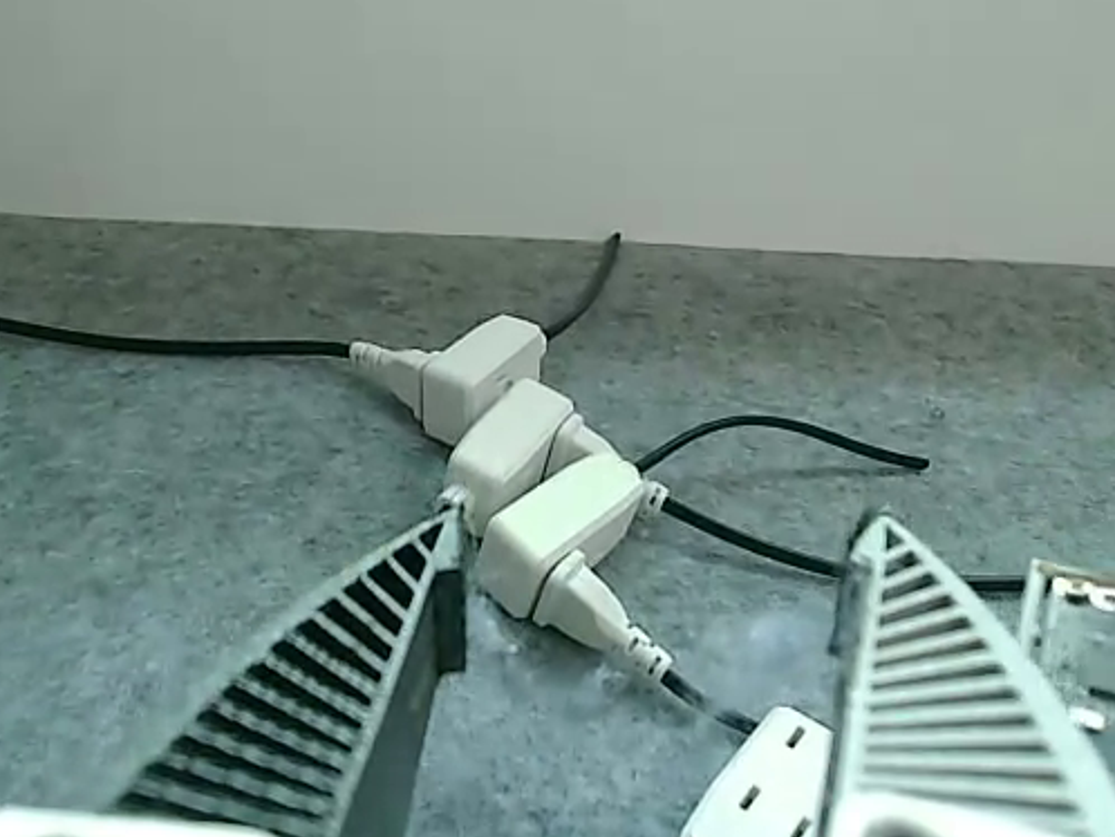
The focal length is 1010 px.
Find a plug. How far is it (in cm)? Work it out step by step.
Pixel: (581, 511)
Endpoints: (485, 587), (634, 469)
Apparent size = sqrt((634 - 485)^2 + (587 - 469)^2) = 190 px
True size: about 5.5 cm
Depth = focal length * true size / apparent size = 1010 * 5.5 / 190 = 29.2 cm
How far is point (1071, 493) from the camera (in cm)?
36.0
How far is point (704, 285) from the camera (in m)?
0.458
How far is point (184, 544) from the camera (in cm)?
29.0
